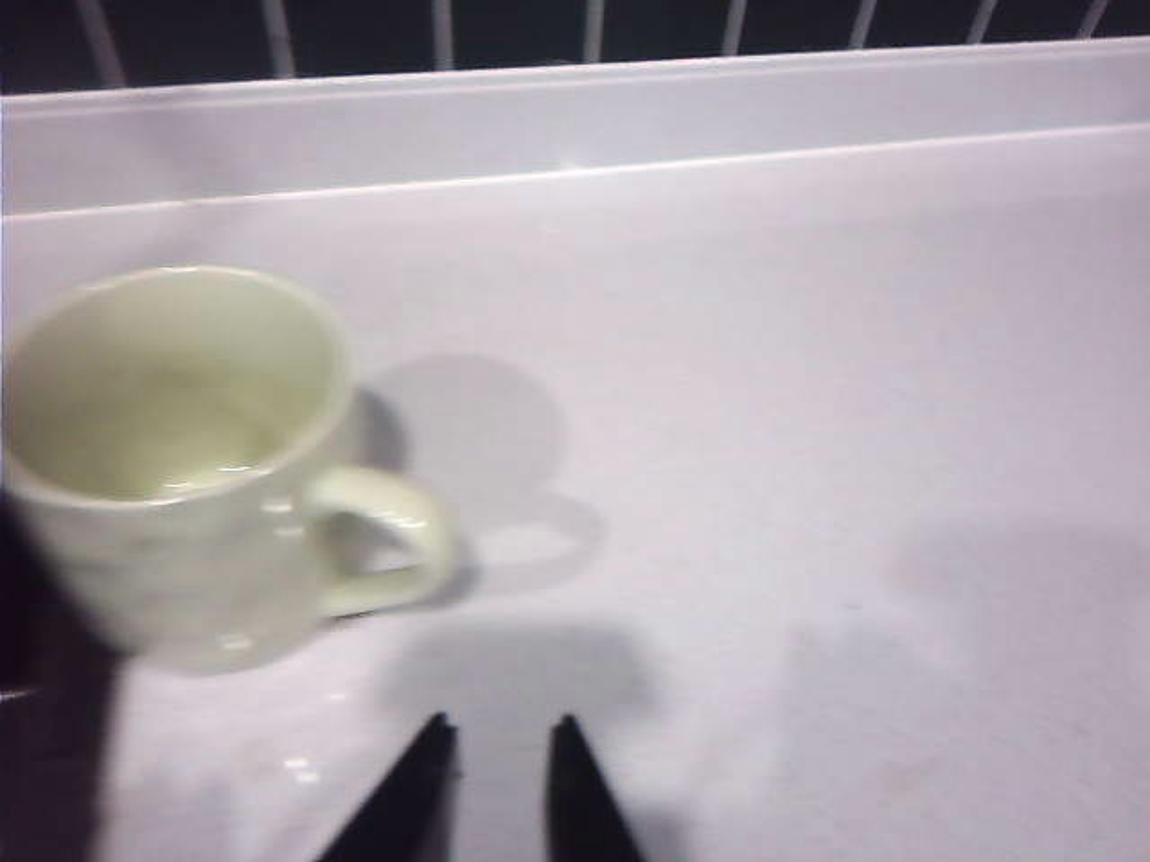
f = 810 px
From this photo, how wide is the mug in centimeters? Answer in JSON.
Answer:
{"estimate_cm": 8.7}
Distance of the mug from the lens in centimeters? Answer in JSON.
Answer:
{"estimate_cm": 28.6}
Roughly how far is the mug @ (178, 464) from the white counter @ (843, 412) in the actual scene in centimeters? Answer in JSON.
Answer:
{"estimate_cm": 26.0}
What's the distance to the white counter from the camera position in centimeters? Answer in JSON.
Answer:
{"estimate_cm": 34.9}
